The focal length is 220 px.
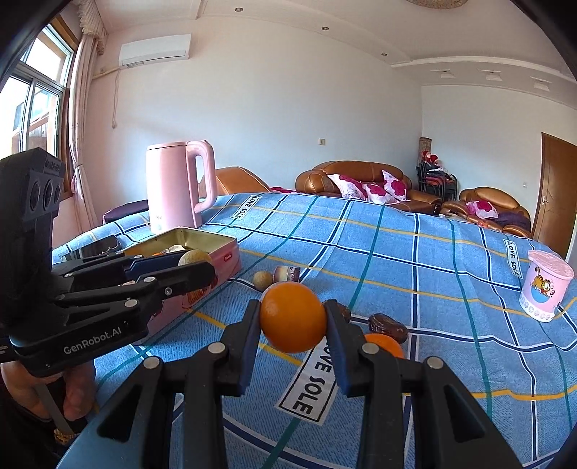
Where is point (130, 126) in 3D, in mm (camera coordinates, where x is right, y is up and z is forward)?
(-1659, 1257, 1561)

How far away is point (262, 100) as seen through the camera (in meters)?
2.14

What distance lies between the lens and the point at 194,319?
0.22 metres

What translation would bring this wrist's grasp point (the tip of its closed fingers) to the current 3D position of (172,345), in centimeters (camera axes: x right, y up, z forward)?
(-11.7, -5.9, 4.9)

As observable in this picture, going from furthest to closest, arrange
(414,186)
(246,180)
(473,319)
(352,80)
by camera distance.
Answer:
(414,186) → (352,80) → (246,180) → (473,319)

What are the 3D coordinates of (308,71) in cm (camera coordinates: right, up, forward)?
(23.1, 230.8, 220.9)

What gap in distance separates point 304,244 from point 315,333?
299 millimetres

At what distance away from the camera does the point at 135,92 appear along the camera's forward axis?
4.684ft

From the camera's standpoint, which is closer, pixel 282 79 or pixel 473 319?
pixel 473 319

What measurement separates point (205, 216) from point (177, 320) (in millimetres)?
395

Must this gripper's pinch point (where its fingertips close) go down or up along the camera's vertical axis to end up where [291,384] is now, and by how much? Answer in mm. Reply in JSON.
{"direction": "down", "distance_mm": 72}

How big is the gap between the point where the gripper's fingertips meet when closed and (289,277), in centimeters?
12.9

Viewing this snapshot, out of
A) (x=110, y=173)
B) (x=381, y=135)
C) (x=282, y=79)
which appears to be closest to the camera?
(x=110, y=173)

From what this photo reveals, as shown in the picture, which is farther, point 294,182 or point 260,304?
point 294,182

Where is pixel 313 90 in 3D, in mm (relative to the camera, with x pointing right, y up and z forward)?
(292, 2070, 2350)

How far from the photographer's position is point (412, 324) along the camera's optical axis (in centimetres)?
20.5

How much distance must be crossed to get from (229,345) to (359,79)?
3.77 meters

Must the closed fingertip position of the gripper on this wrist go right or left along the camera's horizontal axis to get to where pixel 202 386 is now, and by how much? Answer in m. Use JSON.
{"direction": "left", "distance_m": 0.029}

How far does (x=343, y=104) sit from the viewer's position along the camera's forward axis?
8.567 ft

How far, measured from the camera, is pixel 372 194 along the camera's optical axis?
2.42 m

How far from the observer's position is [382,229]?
40.1 centimetres

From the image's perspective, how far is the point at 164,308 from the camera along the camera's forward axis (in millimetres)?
203

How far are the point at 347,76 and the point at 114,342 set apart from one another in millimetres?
3609

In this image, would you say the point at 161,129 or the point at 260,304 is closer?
the point at 260,304

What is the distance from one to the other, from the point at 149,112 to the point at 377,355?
259.5cm

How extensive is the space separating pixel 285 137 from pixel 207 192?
2.32 m

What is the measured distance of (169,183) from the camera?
0.43 m
